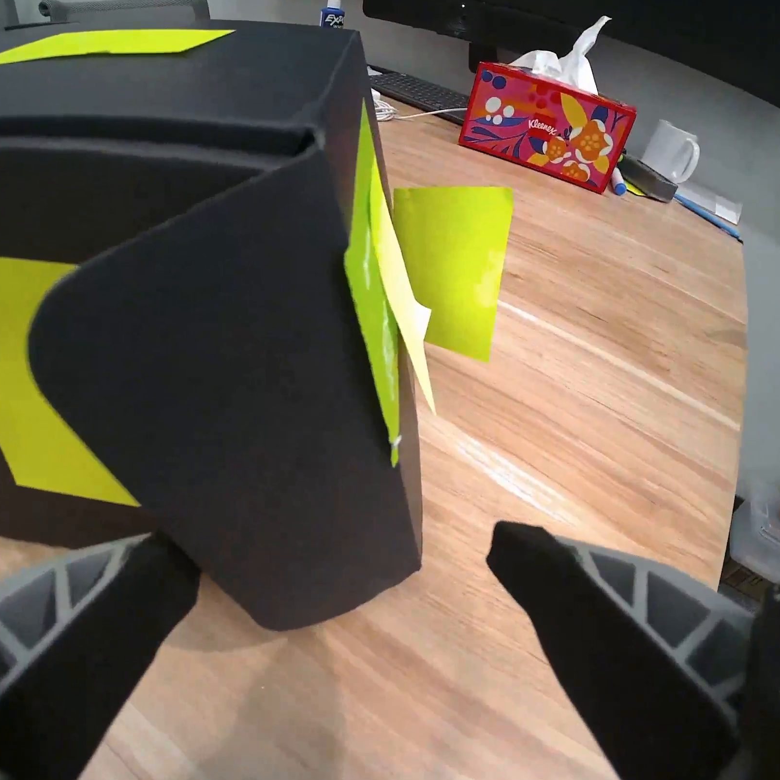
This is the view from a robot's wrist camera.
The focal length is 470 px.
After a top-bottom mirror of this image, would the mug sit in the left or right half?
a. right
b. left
a.
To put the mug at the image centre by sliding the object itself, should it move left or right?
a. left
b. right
a.
